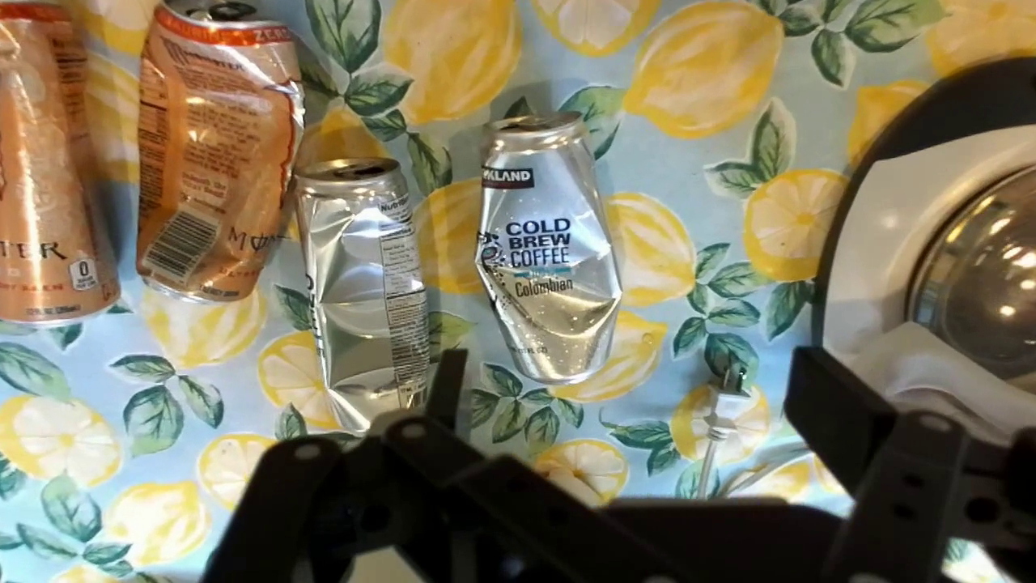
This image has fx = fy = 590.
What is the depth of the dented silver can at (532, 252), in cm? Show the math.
Actual span ≈ 7.5 cm
Edges: (476, 265), (608, 235)
Apparent span = √((608 − 476)² + (265 − 235)²) = 135 px
Distance from the camera = focal length × actual span ÷ apparent span = 590 × 7.5 ÷ 135 = 32.8 cm
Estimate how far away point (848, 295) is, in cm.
35.9
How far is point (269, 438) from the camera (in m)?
0.409
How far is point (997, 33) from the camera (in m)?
0.337
